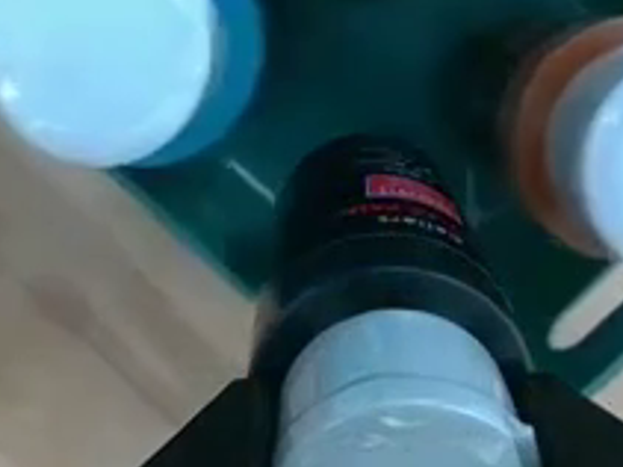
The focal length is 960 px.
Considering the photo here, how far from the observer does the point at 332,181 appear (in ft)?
0.479

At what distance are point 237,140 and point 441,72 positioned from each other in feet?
0.151

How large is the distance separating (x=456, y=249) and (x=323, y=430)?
0.040m

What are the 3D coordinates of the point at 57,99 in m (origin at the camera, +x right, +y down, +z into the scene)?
(-0.029, -0.015, 0.110)

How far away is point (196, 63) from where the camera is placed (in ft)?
0.358

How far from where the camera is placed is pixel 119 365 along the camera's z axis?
0.224 meters

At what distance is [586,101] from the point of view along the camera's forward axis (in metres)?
0.119

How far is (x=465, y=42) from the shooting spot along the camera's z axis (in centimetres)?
20.5

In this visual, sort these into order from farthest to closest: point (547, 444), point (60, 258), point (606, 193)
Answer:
point (60, 258), point (606, 193), point (547, 444)

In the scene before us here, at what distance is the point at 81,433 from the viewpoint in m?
0.227

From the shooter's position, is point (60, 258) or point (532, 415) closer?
point (532, 415)

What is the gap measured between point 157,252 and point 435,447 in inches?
5.57

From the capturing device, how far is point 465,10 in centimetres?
20.3

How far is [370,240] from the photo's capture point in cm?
11.7

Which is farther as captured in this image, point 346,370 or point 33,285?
point 33,285

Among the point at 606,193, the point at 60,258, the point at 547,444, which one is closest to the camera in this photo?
the point at 547,444

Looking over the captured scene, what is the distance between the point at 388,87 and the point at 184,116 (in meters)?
0.103

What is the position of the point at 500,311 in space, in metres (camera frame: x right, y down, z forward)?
(0.021, 0.009, 0.106)

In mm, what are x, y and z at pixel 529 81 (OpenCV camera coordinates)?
(31, -22, 137)

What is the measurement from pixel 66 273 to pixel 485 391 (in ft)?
0.485

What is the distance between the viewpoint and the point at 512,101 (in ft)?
0.477

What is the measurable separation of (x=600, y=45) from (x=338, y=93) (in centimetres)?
8.6
